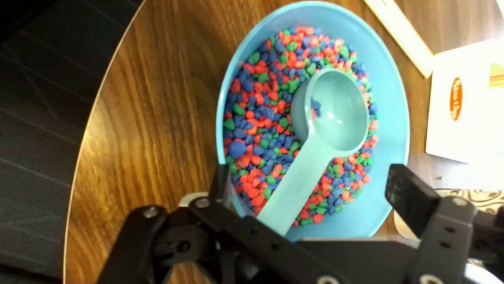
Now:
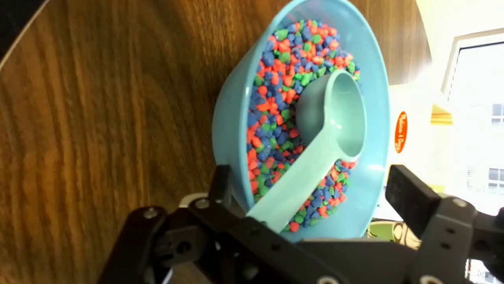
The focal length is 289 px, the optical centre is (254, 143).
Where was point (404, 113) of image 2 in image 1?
[458, 79]
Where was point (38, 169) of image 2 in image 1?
[130, 152]
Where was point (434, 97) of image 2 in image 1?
[493, 57]
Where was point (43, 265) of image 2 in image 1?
hidden
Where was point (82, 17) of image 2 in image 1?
[145, 43]
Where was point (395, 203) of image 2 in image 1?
on the gripper
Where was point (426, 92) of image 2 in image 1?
[481, 53]
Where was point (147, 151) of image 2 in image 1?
[201, 136]
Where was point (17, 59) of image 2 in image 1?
[110, 79]
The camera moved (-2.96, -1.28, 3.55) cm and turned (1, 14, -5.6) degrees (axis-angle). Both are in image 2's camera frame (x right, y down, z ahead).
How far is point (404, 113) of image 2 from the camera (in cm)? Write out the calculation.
In image 1: (458, 79)
Lens distortion: small
Corrected for the turn = (458, 79) rotated by (-1, -14, 5.6) degrees = (370, 106)
Shift in x = 370 - 404 = -34 px
Pixels from centre = 370 - 254 = 116 px
Depth = (focal length * move right - pixels from centre * move ahead) / shift = (289 * (-2.96) - 116 * 3.55) / (-34) = (-855.44 - 411.8) / (-34) = -1267.24 / (-34) = 37.3 cm
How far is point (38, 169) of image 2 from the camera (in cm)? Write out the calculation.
In image 1: (130, 152)
Lens distortion: small
Corrected for the turn = (130, 152) rotated by (-1, -14, 5.6) degrees = (34, 141)
Shift in y = 141 - 169 = -28 px
Pixels from centre = 141 - 143 = -2 px
Depth = (focal length * move down - pixels from centre * move ahead) / shift = (289 * (-1.28) - (-2) * 3.55) / (-28) = (-369.92 - (-7.1)) / (-28) = -362.82 / (-28) = 13.0 cm
